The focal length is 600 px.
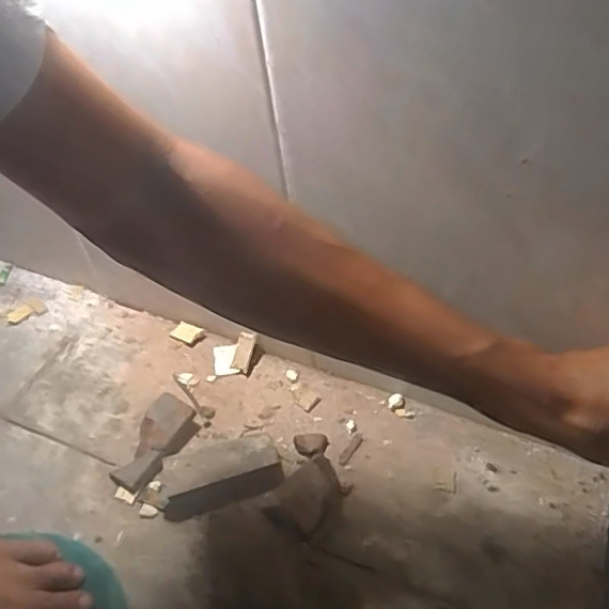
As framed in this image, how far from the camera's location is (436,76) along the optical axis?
32.4cm

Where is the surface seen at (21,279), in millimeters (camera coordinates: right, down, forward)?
(-324, -29, 690)

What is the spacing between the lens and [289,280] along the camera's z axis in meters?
0.32

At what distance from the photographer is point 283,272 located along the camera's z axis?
32.0 cm

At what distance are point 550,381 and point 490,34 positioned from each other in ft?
0.60

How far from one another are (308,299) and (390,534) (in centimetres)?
20.6

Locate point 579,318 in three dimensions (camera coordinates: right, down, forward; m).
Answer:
(0.170, 0.009, 0.371)

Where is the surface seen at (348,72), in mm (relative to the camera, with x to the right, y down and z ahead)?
(25, -133, 345)

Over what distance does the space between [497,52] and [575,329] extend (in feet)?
0.58

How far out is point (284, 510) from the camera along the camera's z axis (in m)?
0.44

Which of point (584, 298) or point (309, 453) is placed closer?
point (584, 298)

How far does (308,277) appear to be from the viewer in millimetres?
320

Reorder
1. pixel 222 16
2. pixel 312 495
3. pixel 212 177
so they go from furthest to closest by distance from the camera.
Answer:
pixel 312 495 → pixel 222 16 → pixel 212 177

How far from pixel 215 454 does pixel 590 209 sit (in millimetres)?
319

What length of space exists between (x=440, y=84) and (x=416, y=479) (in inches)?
11.36

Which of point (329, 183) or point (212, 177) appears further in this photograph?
point (329, 183)

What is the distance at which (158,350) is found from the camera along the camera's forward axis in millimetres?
584

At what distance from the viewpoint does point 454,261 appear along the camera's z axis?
388mm

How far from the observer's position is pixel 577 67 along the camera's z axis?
28.6 cm

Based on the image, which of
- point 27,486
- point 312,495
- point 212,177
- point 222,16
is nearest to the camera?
point 212,177

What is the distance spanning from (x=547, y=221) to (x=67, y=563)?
15.15 inches

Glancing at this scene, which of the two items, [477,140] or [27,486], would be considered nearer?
[477,140]

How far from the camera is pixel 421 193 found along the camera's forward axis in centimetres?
37.2
